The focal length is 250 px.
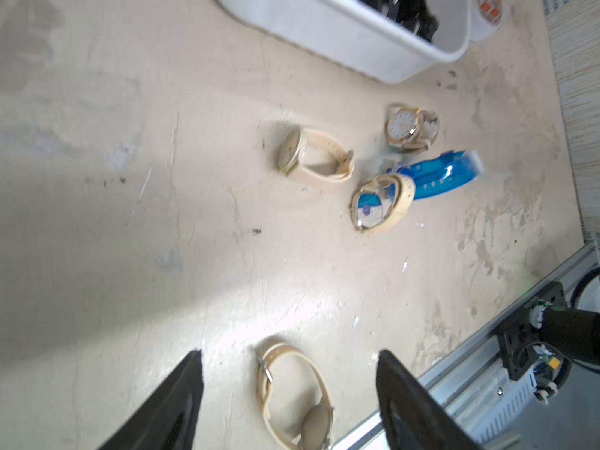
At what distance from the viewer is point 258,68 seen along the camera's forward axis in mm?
199

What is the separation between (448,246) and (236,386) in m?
0.27

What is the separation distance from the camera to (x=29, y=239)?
131 millimetres

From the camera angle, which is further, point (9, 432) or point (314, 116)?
point (314, 116)

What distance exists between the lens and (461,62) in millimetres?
342

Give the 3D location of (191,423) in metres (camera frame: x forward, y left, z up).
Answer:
(0.084, 0.036, -0.061)

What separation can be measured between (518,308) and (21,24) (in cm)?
56.6

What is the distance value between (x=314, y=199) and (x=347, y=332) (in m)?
0.11

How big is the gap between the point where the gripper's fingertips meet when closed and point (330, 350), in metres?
0.14

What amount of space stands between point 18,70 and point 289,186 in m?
0.17

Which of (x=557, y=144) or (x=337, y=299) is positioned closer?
(x=337, y=299)

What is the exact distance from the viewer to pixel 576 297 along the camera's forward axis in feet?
1.53

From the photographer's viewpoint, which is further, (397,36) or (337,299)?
(337,299)

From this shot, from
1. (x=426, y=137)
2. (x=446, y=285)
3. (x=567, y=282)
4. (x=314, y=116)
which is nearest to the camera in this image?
(x=314, y=116)

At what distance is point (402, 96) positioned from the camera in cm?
28.0

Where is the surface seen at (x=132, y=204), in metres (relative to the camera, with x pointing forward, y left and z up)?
(0.155, 0.106, 0.012)

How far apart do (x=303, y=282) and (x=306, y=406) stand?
0.09 meters

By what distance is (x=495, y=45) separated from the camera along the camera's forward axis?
389 mm

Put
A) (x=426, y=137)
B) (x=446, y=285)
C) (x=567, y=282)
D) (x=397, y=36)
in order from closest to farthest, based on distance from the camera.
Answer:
(x=397, y=36) < (x=426, y=137) < (x=446, y=285) < (x=567, y=282)

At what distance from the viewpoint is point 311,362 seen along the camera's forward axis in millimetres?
196

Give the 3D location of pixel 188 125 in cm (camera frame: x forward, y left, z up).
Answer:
(17.3, 7.9, 6.6)

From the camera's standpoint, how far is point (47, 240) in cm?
13.5

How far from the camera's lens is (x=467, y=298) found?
317mm

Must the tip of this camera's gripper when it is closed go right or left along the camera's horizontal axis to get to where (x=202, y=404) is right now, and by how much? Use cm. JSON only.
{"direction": "left", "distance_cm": 6.2}

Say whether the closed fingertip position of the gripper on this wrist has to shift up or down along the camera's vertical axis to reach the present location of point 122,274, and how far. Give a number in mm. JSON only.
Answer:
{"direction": "up", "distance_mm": 20}

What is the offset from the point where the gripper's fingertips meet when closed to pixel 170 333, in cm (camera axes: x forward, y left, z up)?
(6.5, 8.1, -1.8)

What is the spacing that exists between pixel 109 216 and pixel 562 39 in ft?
2.59
